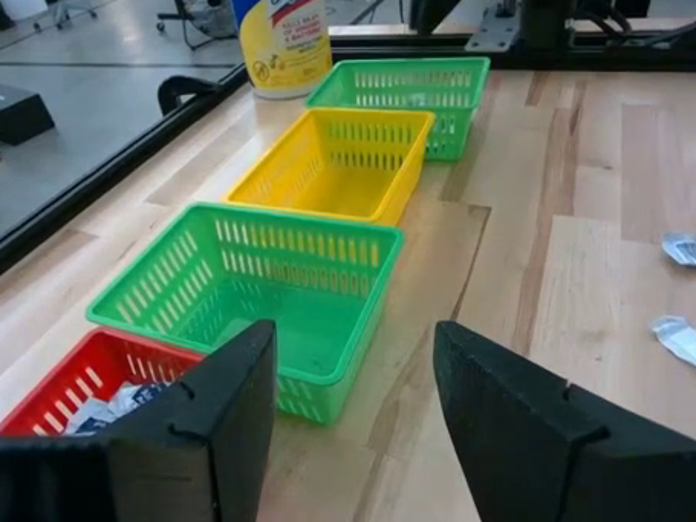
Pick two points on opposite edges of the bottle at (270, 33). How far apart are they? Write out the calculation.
True span ~ 10.1 cm
Edge pixels: (241, 40), (326, 22)
Span in the image = sqrt((326 - 241)**2 + (40 - 22)**2) = 87 px
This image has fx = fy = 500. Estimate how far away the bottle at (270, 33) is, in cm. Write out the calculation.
Distance = focal length * true span / span in the image = 500 * 10.1 / 87 = 58.0 cm
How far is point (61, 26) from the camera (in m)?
4.917
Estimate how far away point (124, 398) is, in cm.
22.8
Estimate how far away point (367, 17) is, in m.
3.472
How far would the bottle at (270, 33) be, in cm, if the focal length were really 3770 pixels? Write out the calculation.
Distance = focal length * true span / span in the image = 3770 * 10.1 / 87 = 437.7 cm
